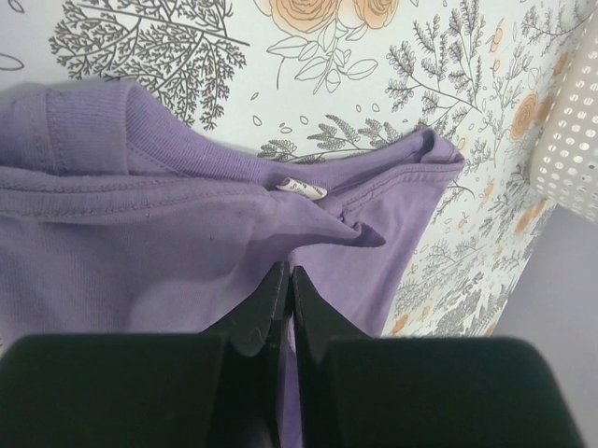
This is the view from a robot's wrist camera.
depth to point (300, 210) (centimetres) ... 15.8
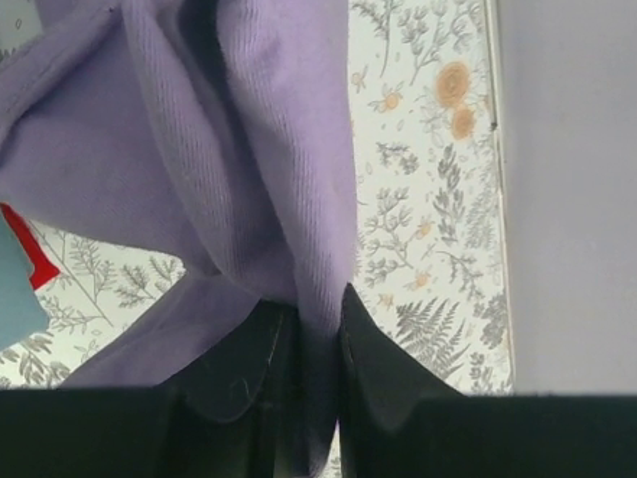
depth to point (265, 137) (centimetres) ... 12.0
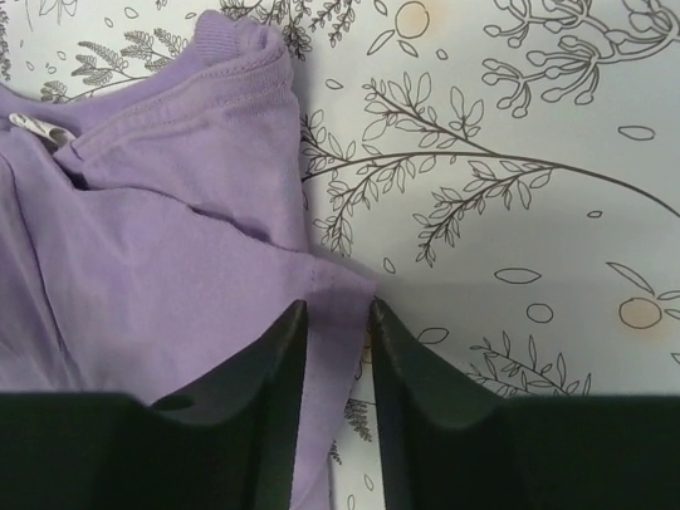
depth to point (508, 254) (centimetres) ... 12.7
